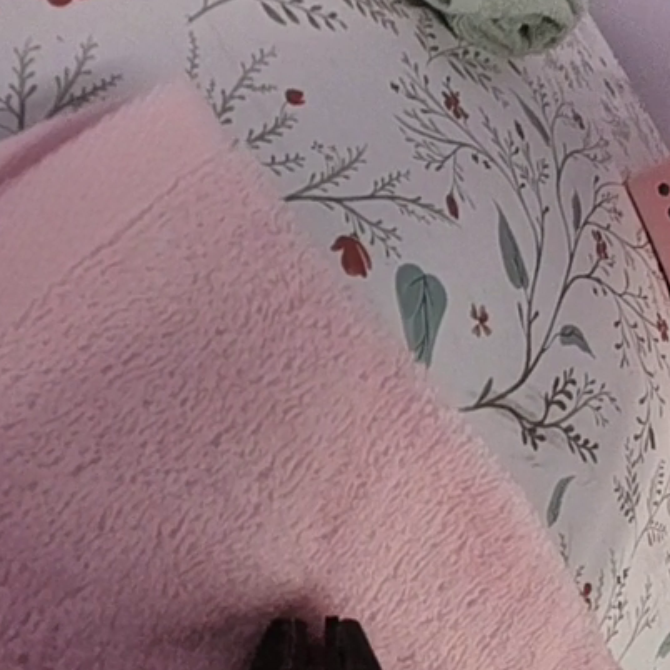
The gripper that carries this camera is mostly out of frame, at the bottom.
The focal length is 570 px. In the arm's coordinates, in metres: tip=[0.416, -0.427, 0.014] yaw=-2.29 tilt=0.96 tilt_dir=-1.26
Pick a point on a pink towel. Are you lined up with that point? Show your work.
Pink towel: at (105, 432)
Spot straight below the gripper: (276, 632)
Offset right in the image ≈ -0.036 m
Offset up in the image ≈ 0.036 m
Image right, in the arm's axes = (cos(yaw), sin(yaw)) = (cos(-2.29), sin(-2.29)) = (-0.659, -0.752)
Image up, in the arm's axes = (-sin(yaw), cos(yaw)) = (0.752, -0.659)
Move = offset right × image right + offset up × image up = -0.036 × (-0.659, -0.752) + 0.036 × (0.752, -0.659) = (0.051, 0.003) m
Target = tip + move = (0.416, -0.427) + (0.051, 0.003) = (0.467, -0.424) m
Length of the move = √(0.051² + 0.003²) = 0.051 m
Lined up (within 0.02 m)? 0.051 ≥ 0.02, so no
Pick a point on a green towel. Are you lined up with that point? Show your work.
Green towel: at (509, 7)
Spot straight below the gripper: (276, 632)
Offset right in the image ≈ 0.078 m
Offset up in the image ≈ 0.208 m
Image right, in the arm's axes = (cos(yaw), sin(yaw)) = (cos(-2.29), sin(-2.29)) = (-0.659, -0.752)
Image up, in the arm's axes = (-sin(yaw), cos(yaw)) = (0.752, -0.659)
Move = offset right × image right + offset up × image up = 0.078 × (-0.659, -0.752) + 0.208 × (0.752, -0.659) = (0.105, -0.196) m
Target = tip + move = (0.416, -0.427) + (0.105, -0.196) = (0.521, -0.623) m
Length of the move = √(0.105² + (-0.196)²) = 0.222 m
Lined up (within 0.02 m)? 0.222 ≥ 0.02, so no
